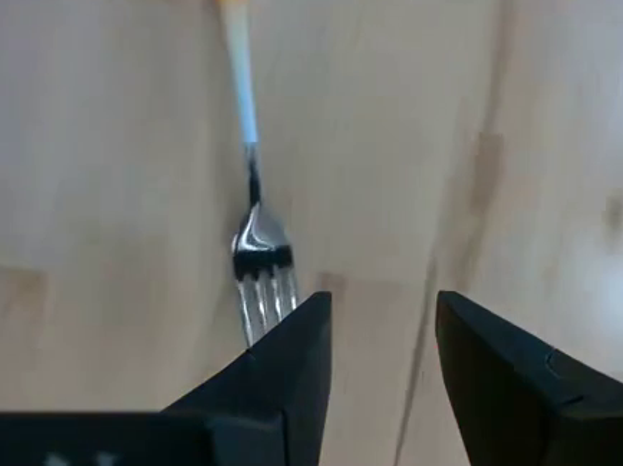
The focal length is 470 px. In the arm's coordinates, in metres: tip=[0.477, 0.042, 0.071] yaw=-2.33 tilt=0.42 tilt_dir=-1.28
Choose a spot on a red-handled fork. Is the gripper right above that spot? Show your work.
Red-handled fork: pixel (253, 254)
Where the gripper would land: (337, 289)
Error right in the image ≈ -0.031 m
Error up in the image ≈ 0.013 m
Image right, in the arm's axes = (cos(yaw), sin(yaw)) = (cos(-2.33), sin(-2.33)) = (-0.688, -0.725)
Image up, in the arm's axes = (-sin(yaw), cos(yaw)) = (0.725, -0.688)
Move = error right × image right + error up × image up = -0.031 × (-0.688, -0.725) + 0.013 × (0.725, -0.688) = (0.031, 0.014) m
New position = tip + move = (0.477, 0.042) + (0.031, 0.014) = (0.508, 0.056) m
Distance to move = √(0.031² + 0.014²) = 0.034 m
Lined up (within 0.02 m)? 0.034 ≥ 0.02, so no
